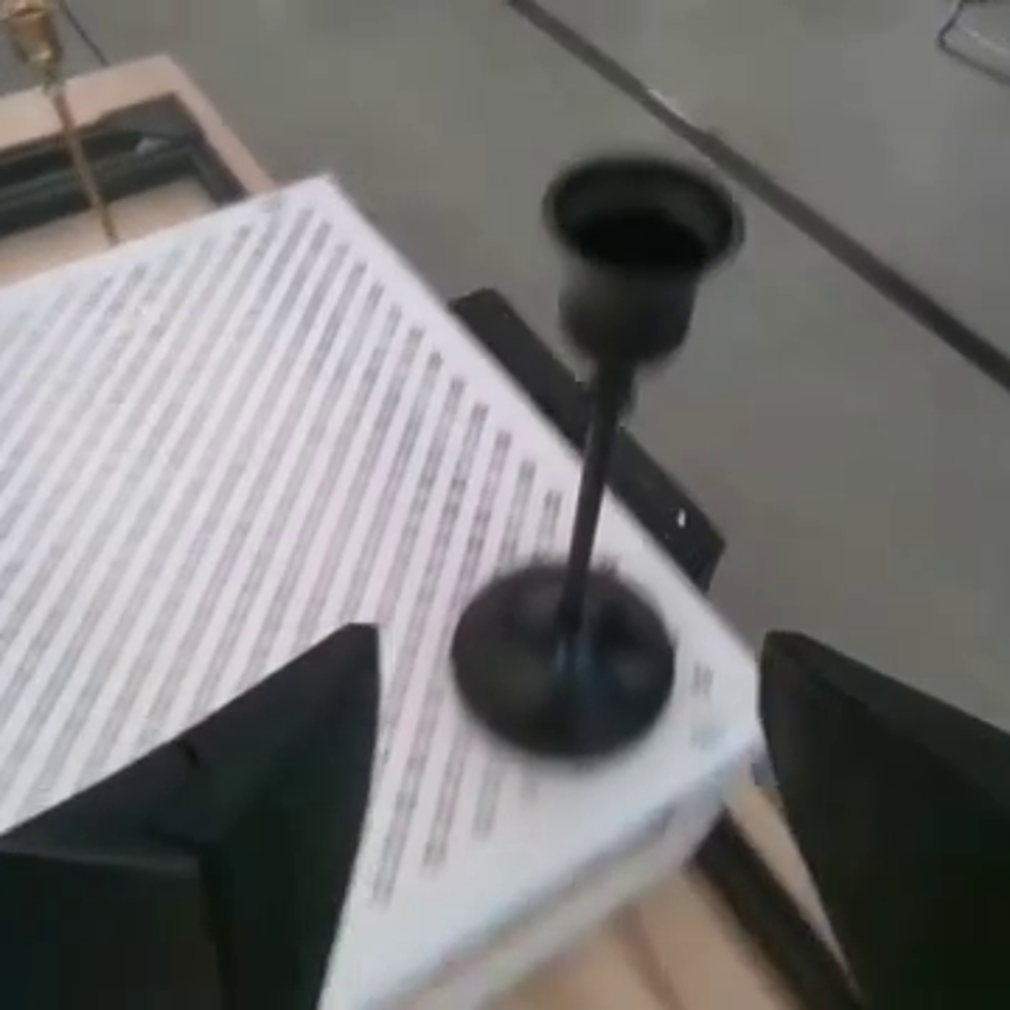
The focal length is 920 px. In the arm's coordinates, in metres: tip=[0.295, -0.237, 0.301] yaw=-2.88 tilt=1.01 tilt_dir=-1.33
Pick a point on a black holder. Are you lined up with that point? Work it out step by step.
Black holder: pixel (562, 643)
Spot straight below the gripper: (506, 957)
Gap right in the image ≈ 0.016 m
Gap up in the image ≈ 0.079 m
Image right, in the arm's axes = (cos(yaw), sin(yaw)) = (cos(-2.88), sin(-2.88)) = (-0.966, -0.259)
Image up, in the arm's axes = (-sin(yaw), cos(yaw)) = (0.259, -0.966)
Move = gap right · image right + gap up · image up = 0.016 · (-0.966, -0.259) + 0.079 · (0.259, -0.966) = (0.005, -0.080) m
Goal = tip + move = (0.295, -0.237) + (0.005, -0.080) = (0.300, -0.317) m
Distance to move = √(0.005² + (-0.080)²) = 0.080 m
Lined up (within 0.02 m)? 0.080 ≥ 0.02, so no
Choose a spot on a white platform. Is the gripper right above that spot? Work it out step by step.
White platform: pixel (189, 450)
Spot straight below the gripper: (506, 957)
Gap right in the image ≈ -0.113 m
Gap up in the image ≈ 0.163 m
Image right, in the arm's axes = (cos(yaw), sin(yaw)) = (cos(-2.88), sin(-2.88)) = (-0.966, -0.259)
Image up, in the arm's axes = (-sin(yaw), cos(yaw)) = (0.259, -0.966)
Move = gap right · image right + gap up · image up = -0.113 · (-0.966, -0.259) + 0.163 · (0.259, -0.966) = (0.151, -0.128) m
Goal = tip + move = (0.295, -0.237) + (0.151, -0.128) = (0.446, -0.365) m
Distance to move = √(0.151² + (-0.128)²) = 0.198 m
Lined up (within 0.02 m)? 0.198 ≥ 0.02, so no
